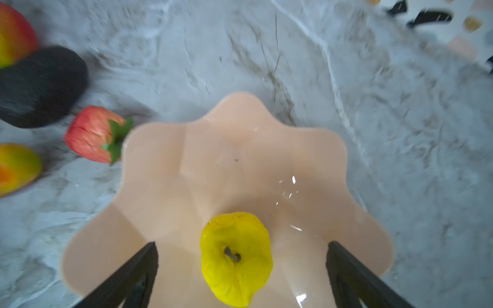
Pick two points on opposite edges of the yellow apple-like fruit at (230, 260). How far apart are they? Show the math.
True span ~ 5.7 cm
Edges: (202, 264), (271, 255)
Span in the image = sqrt((271 - 202)**2 + (264 - 255)**2) = 70 px
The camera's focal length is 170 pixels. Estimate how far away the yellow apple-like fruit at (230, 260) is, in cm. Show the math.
Depth = focal length * true span / span in the image = 170 * 5.7 / 70 = 13.8 cm
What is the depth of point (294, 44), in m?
0.258
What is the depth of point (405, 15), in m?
0.307
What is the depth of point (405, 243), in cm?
21.7
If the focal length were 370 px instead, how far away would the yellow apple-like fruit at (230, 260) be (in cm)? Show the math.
Depth = focal length * true span / span in the image = 370 * 5.7 / 70 = 30.1 cm
